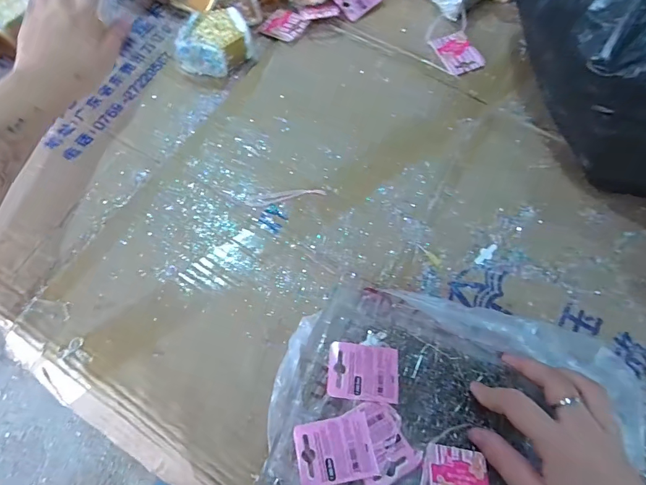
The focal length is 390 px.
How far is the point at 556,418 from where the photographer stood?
0.29m

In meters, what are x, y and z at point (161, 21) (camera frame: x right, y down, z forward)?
(-0.215, -0.293, 0.507)

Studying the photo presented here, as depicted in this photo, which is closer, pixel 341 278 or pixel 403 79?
pixel 341 278

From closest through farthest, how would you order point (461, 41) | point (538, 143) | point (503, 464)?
point (503, 464) → point (538, 143) → point (461, 41)

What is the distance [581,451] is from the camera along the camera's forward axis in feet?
0.89

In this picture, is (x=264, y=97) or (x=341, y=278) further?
(x=264, y=97)

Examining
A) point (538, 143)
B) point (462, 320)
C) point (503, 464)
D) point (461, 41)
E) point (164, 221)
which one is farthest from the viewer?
point (461, 41)

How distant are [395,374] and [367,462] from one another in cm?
7.3

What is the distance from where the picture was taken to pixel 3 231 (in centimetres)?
39.5

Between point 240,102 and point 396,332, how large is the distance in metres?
0.31

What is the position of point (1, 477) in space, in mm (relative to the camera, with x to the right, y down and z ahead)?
(-776, 566, 902)

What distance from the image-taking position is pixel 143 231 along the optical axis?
0.39 m

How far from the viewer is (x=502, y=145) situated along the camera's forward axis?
1.463ft

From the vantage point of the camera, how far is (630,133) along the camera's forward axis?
376 mm

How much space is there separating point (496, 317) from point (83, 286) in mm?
386

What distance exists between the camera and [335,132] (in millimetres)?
444

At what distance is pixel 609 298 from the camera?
1.268 ft

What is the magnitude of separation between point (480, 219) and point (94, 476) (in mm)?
1052

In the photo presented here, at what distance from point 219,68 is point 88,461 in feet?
3.26

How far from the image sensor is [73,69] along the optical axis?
393 mm

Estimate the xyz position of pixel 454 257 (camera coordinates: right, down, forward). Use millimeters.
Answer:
(131, 15, 397)

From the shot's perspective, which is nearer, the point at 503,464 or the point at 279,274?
the point at 503,464

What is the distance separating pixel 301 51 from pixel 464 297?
0.35m
